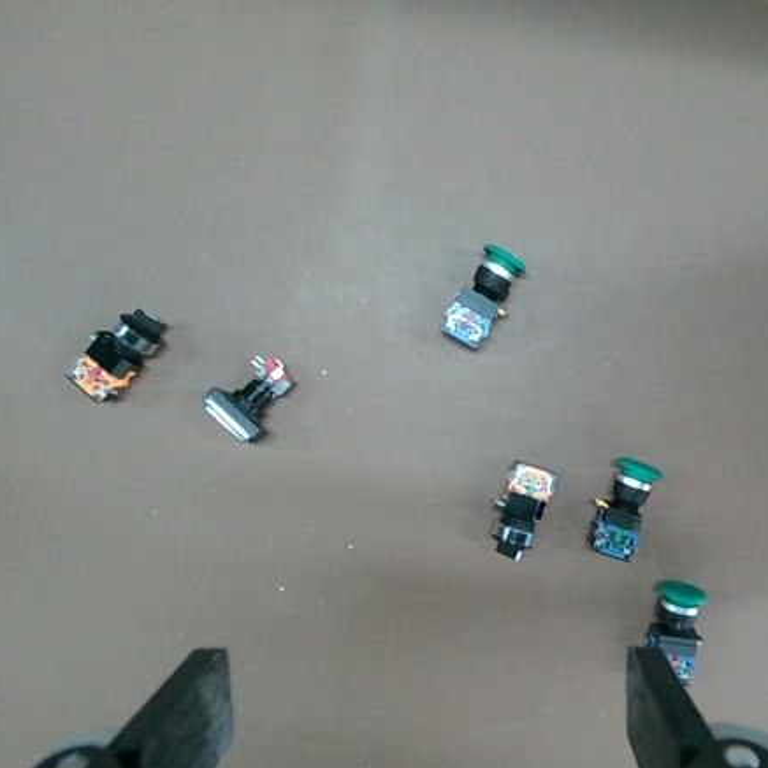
Question: Turned upside down by a half turn, would the image show the green-capped push buttons at pixel x=630, y=508 in its right half?
Answer: no

Question: Without any mirroring error, which side of the gripper does the green-capped push buttons at pixel x=630, y=508 show up on in the camera image, right or left?
Answer: right

